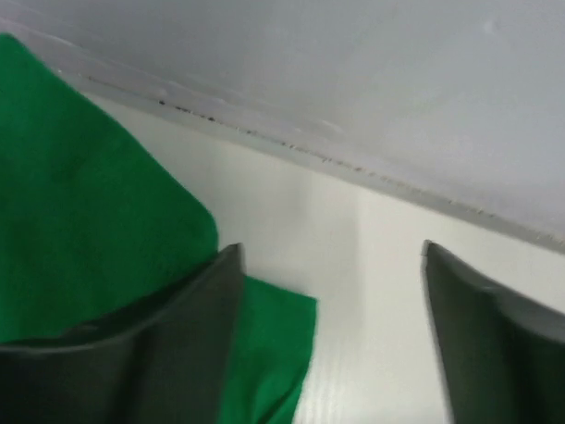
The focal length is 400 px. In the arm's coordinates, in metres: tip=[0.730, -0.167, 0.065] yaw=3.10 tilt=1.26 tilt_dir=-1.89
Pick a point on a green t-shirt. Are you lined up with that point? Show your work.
Green t-shirt: pixel (60, 211)
Spot straight below the gripper: (279, 263)
Gap right in the image ≈ -0.083 m
Gap up in the image ≈ 0.010 m
Image right, in the arm's axes = (cos(yaw), sin(yaw)) = (cos(3.10), sin(3.10)) = (-0.999, 0.042)
Image up, in the arm's axes = (-sin(yaw), cos(yaw)) = (-0.042, -0.999)
Move = gap right × image right + gap up × image up = -0.083 × (-0.999, 0.042) + 0.010 × (-0.042, -0.999) = (0.082, -0.013) m
Goal = tip + move = (0.730, -0.167) + (0.082, -0.013) = (0.812, -0.180) m
Distance to move = √(0.082² + (-0.013)²) = 0.083 m
Lined up (within 0.02 m)? 0.083 ≥ 0.02, so no
